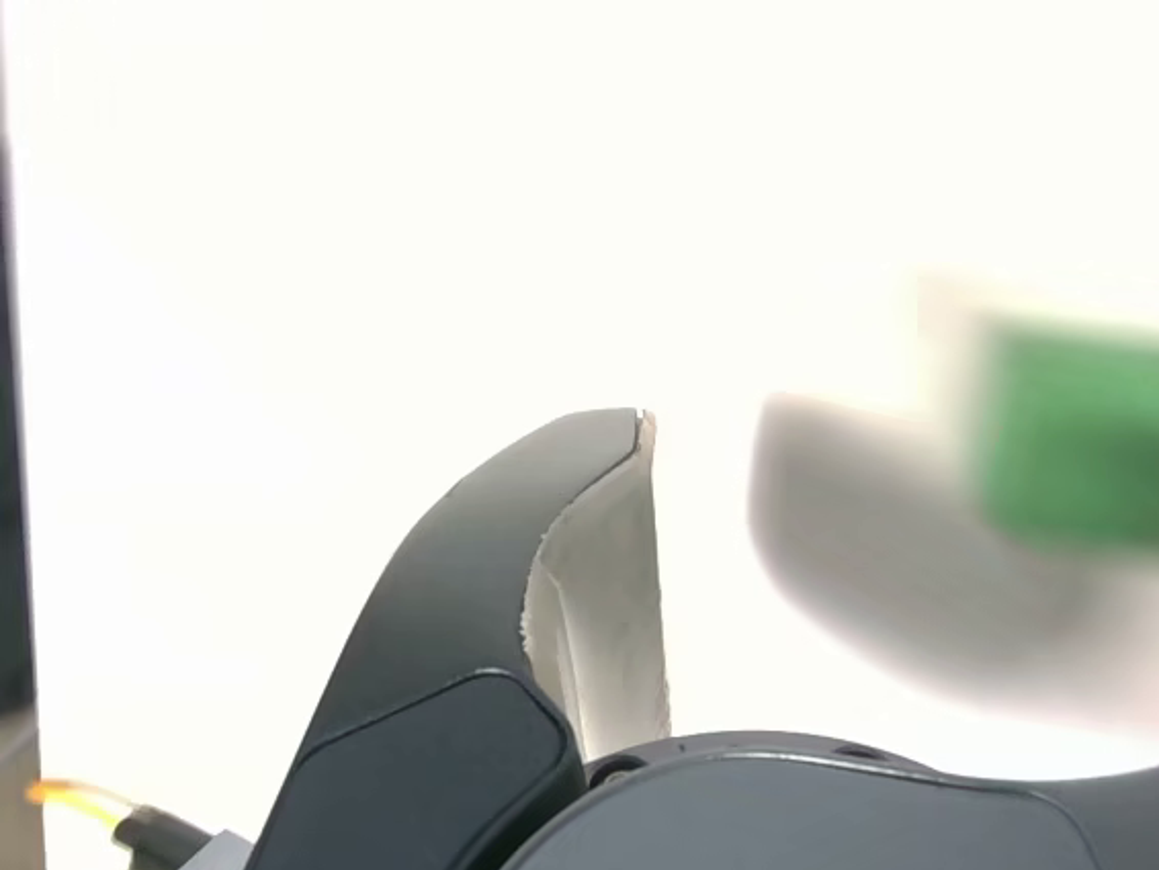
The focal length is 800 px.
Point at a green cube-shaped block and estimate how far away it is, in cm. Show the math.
Location: (1102, 428)
Opposite edges: (1087, 545), (1118, 336)
Size in the image = √((1118 - 1087)² + (545 - 336)²) = 211 px
Physical size ≈ 5.3 cm
Distance from the camera = focal length × physical size / size in the image = 800 × 5.3 / 211 = 20.1 cm
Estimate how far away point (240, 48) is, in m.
0.231
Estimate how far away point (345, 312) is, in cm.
24.9
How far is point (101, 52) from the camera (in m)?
0.245
